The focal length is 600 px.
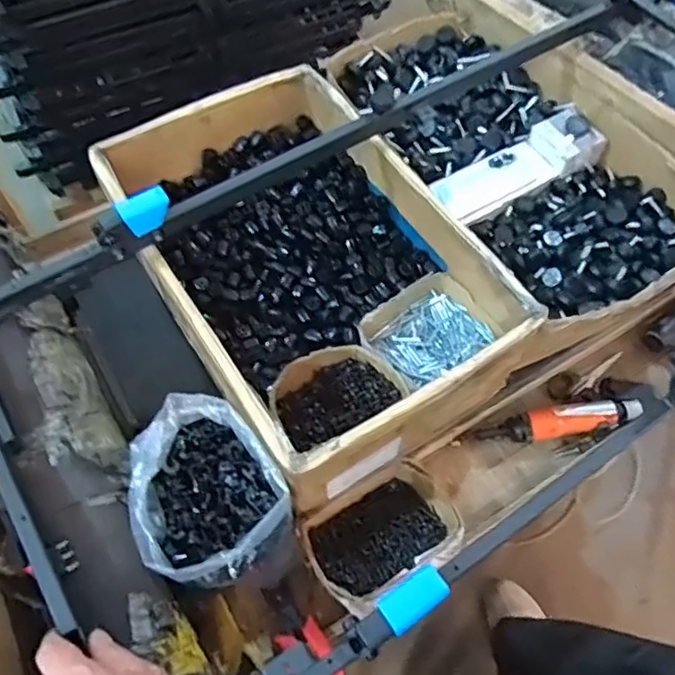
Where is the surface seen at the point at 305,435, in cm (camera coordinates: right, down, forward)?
(-3.9, 12.1, 74.6)

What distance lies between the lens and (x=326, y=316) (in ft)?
2.773

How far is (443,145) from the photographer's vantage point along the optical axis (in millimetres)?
965

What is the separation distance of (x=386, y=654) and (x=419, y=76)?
1.156 metres

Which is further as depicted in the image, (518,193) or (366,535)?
(518,193)

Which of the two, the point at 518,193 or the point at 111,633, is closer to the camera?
the point at 111,633

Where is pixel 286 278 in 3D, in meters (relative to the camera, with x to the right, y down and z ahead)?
(-0.074, -0.086, 0.873)

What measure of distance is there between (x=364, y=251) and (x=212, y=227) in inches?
8.82

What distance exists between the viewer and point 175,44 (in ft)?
5.076

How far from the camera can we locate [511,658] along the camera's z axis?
88.9 centimetres

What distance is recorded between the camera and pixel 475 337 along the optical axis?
0.795m

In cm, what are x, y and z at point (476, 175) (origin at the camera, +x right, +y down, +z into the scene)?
(21.1, -24.5, 91.3)

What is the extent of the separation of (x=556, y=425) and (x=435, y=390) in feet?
0.955

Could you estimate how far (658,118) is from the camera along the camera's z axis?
861 mm

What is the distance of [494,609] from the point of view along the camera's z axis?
1316 millimetres

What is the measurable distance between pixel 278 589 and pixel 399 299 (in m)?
0.395

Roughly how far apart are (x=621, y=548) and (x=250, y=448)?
3.647 ft

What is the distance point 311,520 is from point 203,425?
0.180 metres

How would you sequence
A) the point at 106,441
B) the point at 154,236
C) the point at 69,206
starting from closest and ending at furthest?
the point at 106,441, the point at 154,236, the point at 69,206

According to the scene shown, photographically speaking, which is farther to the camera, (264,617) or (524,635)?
(524,635)

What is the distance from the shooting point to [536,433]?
82.4 cm

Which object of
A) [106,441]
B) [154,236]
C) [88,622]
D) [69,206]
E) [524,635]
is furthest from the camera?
[69,206]

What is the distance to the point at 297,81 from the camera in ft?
2.925
